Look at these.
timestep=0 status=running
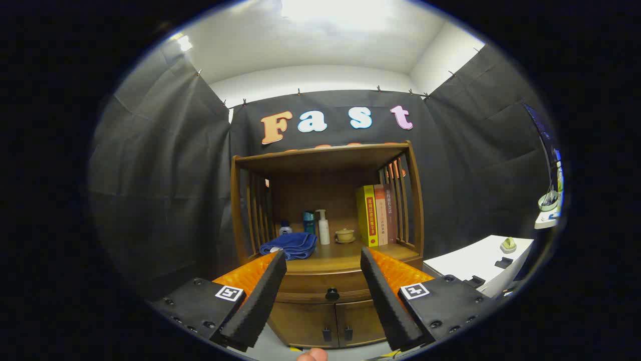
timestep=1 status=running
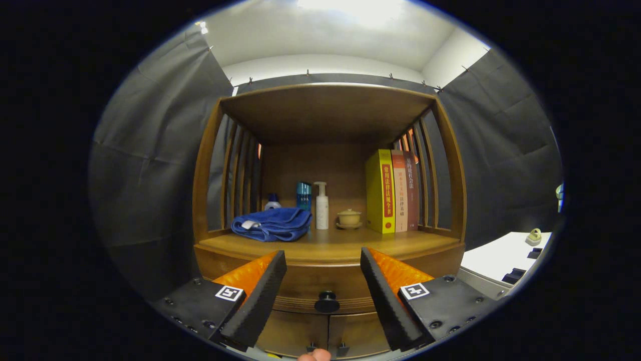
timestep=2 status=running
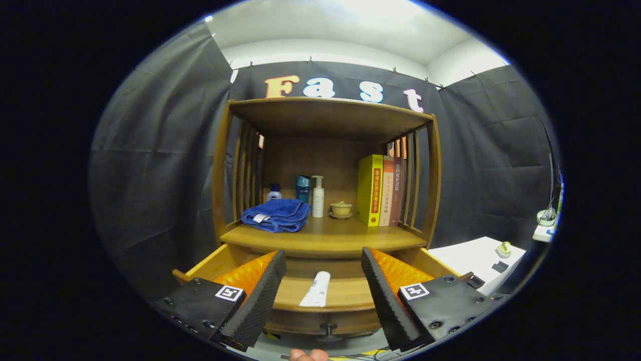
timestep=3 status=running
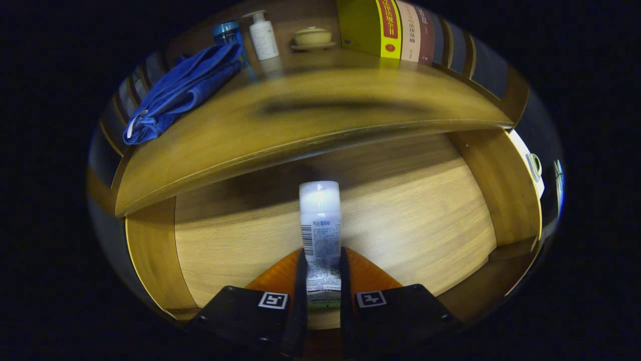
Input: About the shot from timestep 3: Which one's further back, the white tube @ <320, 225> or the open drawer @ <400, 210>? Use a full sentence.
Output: From the camera's viewpoint, the farther of the white tube @ <320, 225> and the open drawer @ <400, 210> is the open drawer.
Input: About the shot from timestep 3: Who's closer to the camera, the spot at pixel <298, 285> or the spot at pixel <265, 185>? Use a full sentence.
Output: The spot at pixel <298, 285> and the spot at pixel <265, 185> differ in depth, and the closer of them is the spot at pixel <298, 285>.
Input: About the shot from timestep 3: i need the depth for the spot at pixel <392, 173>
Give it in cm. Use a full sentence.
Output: Looking through the camera, the spot at pixel <392, 173> is about 15.9 centimetres away.
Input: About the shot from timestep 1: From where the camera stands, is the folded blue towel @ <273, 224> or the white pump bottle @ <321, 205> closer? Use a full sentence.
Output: Between the folded blue towel @ <273, 224> and the white pump bottle @ <321, 205>, the one that comes first in depth is the folded blue towel.
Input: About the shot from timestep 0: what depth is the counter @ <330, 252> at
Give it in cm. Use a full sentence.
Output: Measured from the camera, the counter @ <330, 252> is 56.7 centimetres away.
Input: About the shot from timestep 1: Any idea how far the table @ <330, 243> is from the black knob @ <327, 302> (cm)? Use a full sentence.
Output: In the real scene, the table @ <330, 243> and the black knob @ <327, 302> are separated by 16.3 centimetres, point to point.
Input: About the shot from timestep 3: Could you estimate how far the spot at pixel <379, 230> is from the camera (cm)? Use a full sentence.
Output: The spot at pixel <379, 230> lies at roughly 14.0 centimetres from the camera.
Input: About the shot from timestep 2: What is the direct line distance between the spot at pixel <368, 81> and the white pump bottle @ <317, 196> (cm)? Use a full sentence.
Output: The straight-line distance between the spot at pixel <368, 81> and the white pump bottle @ <317, 196> is 120.7 centimetres.
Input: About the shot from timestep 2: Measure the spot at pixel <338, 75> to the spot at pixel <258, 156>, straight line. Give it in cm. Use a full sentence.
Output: As the crow flies, the spot at pixel <338, 75> to the spot at pixel <258, 156> is 108.6 centimetres.
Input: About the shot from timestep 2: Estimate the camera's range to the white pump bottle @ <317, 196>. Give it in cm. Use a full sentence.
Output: The range from the camera to the white pump bottle @ <317, 196> is 63.4 centimetres.
